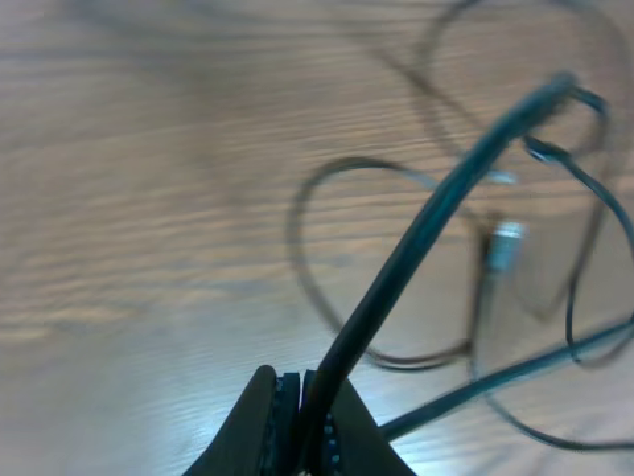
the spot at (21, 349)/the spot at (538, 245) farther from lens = spot at (538, 245)
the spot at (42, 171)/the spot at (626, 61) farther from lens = spot at (626, 61)
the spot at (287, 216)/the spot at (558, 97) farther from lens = spot at (558, 97)
